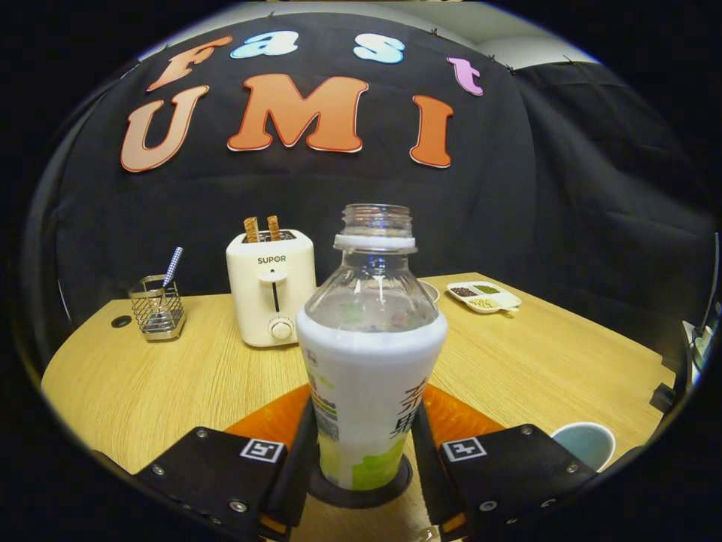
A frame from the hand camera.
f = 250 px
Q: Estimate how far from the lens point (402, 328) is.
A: about 3.2 inches
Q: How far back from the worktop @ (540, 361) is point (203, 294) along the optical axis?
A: about 10.6 inches
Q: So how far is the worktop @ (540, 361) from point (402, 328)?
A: about 13.2 inches
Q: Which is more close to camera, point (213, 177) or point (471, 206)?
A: point (213, 177)
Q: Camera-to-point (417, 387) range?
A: about 3.4 inches
